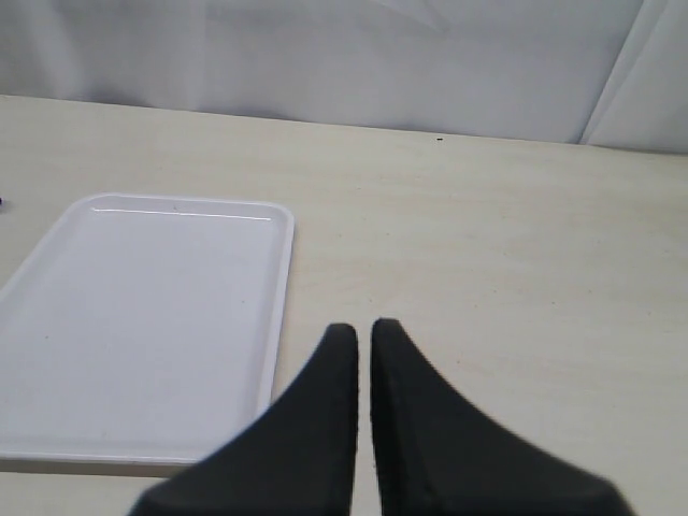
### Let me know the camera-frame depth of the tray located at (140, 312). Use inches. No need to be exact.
roughly 15 inches

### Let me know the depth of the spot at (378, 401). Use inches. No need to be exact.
roughly 4 inches

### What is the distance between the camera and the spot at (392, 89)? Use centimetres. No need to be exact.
roughly 64 centimetres

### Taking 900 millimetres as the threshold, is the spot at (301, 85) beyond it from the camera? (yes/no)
no

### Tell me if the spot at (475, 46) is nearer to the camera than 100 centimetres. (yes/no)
yes

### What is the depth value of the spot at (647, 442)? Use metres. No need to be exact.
roughly 0.32 metres

